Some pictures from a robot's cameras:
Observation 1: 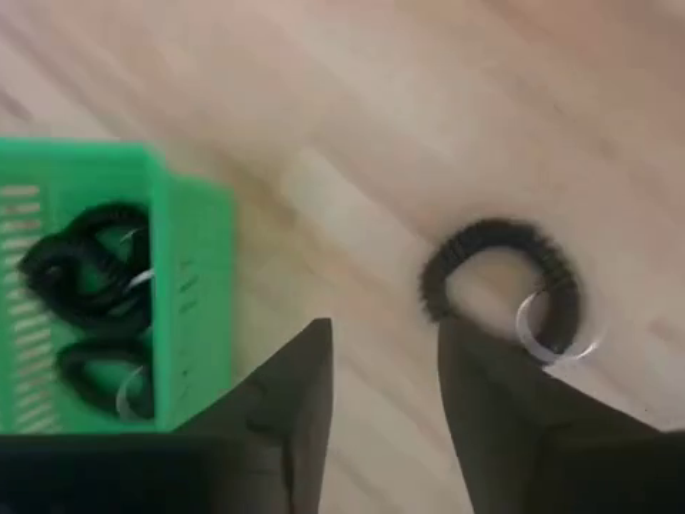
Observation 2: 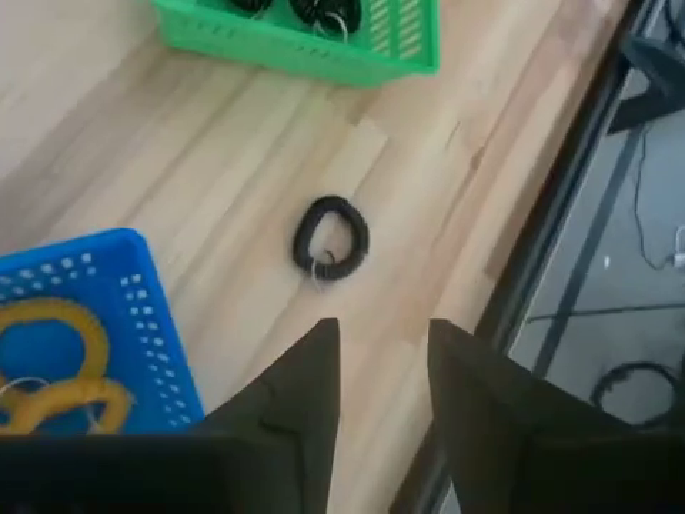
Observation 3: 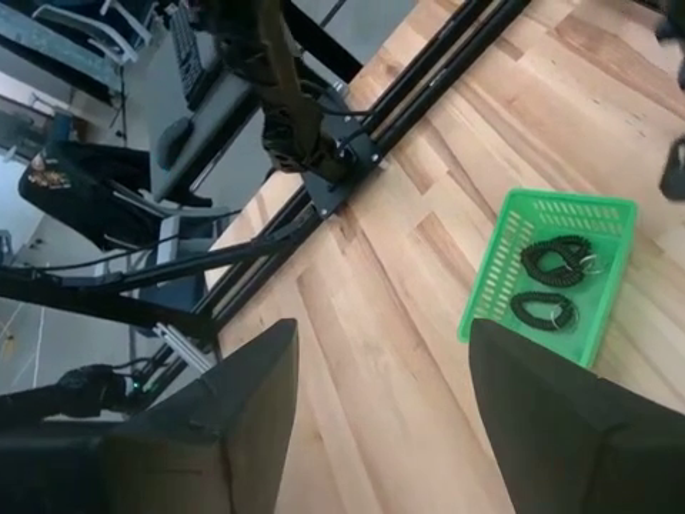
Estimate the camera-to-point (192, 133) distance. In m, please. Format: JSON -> {"result_m": 0.984}
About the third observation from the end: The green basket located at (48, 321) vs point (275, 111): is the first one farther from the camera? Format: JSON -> {"result": true}
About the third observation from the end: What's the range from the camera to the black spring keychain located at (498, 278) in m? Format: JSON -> {"result_m": 0.155}
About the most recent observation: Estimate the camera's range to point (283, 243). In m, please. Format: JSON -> {"result_m": 0.710}
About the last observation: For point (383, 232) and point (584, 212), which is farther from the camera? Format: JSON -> {"result": "point (383, 232)"}
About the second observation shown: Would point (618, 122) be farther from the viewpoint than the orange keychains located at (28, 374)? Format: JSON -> {"result": true}
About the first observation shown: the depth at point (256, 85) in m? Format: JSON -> {"result_m": 0.167}
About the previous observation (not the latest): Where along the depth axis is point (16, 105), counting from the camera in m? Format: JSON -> {"result_m": 0.210}
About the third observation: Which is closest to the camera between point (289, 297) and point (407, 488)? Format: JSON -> {"result": "point (407, 488)"}
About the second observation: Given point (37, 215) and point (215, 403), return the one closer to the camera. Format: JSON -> {"result": "point (37, 215)"}
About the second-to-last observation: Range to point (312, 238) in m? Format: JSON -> {"result_m": 0.277}
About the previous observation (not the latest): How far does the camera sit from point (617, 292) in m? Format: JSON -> {"result_m": 1.816}
